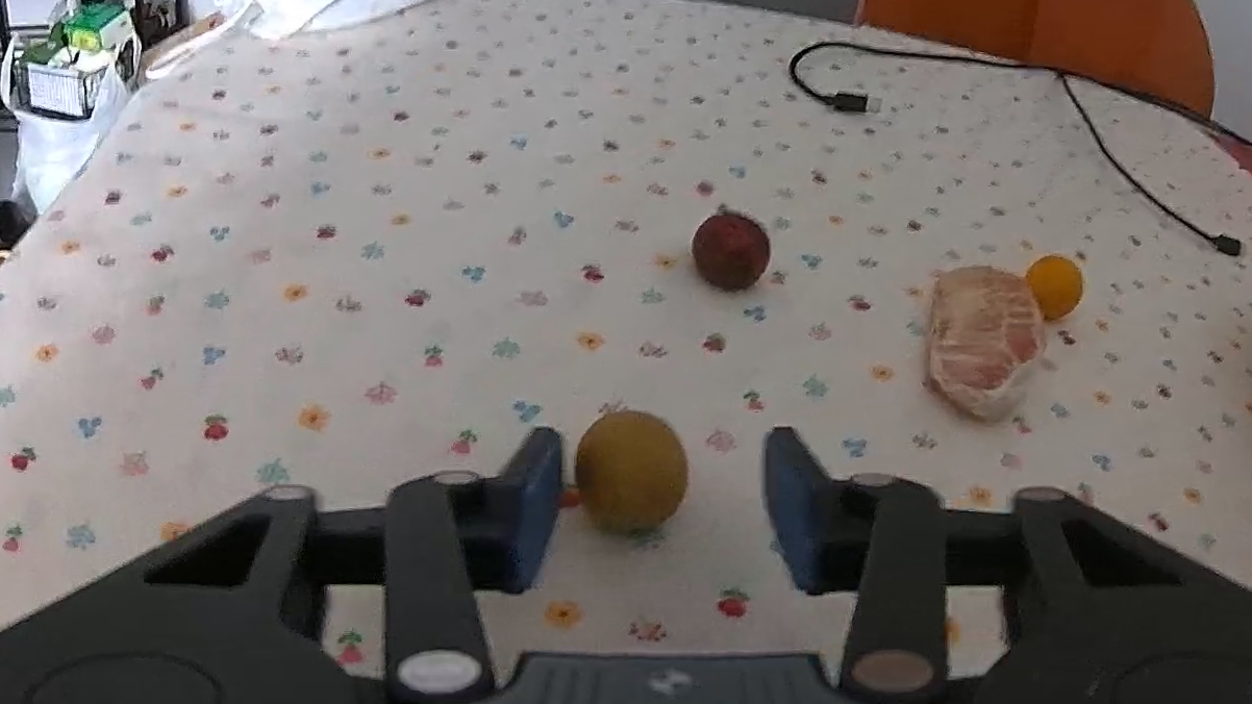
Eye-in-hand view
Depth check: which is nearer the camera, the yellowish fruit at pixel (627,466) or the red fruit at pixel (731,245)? The yellowish fruit
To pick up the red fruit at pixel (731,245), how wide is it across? 2.5cm
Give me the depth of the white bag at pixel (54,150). 117.8cm
